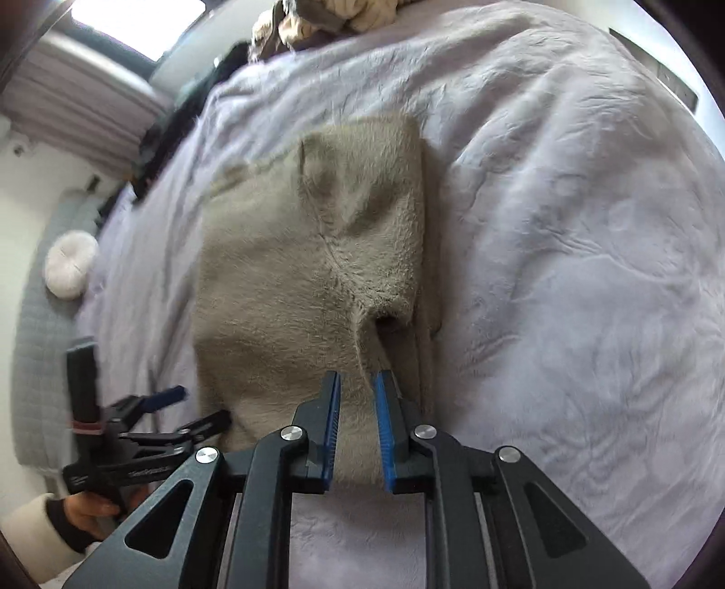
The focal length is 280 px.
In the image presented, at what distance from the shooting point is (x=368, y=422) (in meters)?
0.151

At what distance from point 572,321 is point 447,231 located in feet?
0.301

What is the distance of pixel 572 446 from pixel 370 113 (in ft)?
0.956

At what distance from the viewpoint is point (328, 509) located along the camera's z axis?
0.149 meters

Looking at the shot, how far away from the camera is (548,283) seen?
119 mm

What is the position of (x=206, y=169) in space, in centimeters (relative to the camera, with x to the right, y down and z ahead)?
(-26.2, -24.6, 39.3)

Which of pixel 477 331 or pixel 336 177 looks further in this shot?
pixel 336 177

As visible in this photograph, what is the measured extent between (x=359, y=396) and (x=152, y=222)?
0.613 metres

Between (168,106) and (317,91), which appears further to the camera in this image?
(168,106)

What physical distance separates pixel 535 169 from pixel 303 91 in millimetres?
302

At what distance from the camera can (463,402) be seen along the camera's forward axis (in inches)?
5.21

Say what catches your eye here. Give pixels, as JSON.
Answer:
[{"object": "round white cushion", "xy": [70, 264]}]

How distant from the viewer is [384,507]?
13.5cm

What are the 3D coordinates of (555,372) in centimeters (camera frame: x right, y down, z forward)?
(9.5, 3.0, 10.7)

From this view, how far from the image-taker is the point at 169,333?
0.312m

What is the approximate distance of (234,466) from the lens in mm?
65

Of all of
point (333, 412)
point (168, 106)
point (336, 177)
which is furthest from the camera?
point (168, 106)

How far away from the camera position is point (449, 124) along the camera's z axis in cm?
17.4
